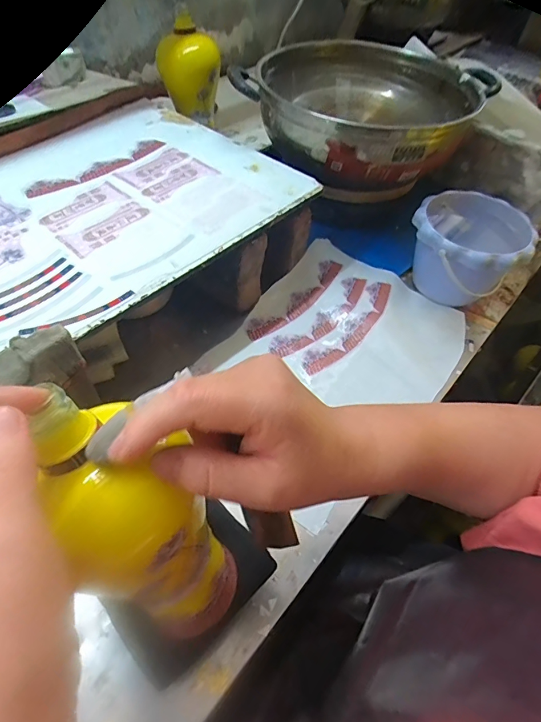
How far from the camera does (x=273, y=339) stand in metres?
0.577

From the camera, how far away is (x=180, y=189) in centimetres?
55.0

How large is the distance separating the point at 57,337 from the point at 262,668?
0.328 metres

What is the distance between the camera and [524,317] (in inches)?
37.79

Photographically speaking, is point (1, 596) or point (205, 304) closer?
point (1, 596)

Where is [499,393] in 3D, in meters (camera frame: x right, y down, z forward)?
(0.619, 0.087, 1.152)

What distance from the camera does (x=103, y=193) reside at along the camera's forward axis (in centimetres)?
53.7

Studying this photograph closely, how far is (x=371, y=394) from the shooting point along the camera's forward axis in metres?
0.550

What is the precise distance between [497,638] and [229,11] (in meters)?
1.329

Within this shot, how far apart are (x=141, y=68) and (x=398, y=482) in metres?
1.079

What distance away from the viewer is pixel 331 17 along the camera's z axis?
110.5 centimetres

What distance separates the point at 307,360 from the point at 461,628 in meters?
0.375

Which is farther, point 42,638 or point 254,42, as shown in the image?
point 254,42

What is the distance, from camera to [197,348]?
0.556m

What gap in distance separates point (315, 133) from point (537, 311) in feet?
2.173

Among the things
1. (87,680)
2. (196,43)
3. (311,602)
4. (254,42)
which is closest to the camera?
(87,680)

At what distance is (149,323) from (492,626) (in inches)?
18.94

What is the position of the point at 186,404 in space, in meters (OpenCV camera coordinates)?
(-0.036, 0.019, 0.184)

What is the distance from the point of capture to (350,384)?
1.787 ft

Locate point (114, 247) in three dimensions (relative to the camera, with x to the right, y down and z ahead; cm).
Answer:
(-17.3, -12.6, 47.3)

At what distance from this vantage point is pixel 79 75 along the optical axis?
75.3 centimetres

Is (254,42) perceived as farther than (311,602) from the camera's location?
Yes

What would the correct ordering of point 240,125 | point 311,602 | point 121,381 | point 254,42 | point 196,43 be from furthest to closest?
point 254,42 → point 240,125 → point 196,43 → point 121,381 → point 311,602
